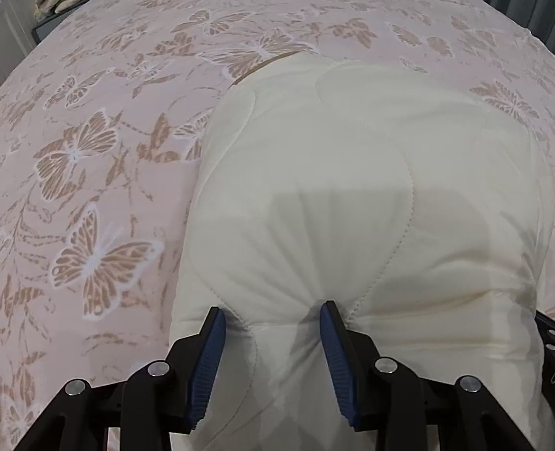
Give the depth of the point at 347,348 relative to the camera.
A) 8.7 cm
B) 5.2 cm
A
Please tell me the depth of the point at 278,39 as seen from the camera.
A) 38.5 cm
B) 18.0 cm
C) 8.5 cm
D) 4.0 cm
A
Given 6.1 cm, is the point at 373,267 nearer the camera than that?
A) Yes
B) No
B
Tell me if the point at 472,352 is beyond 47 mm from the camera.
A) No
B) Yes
B
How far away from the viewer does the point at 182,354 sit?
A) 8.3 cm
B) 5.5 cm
A
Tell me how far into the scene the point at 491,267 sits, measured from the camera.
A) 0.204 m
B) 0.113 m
B
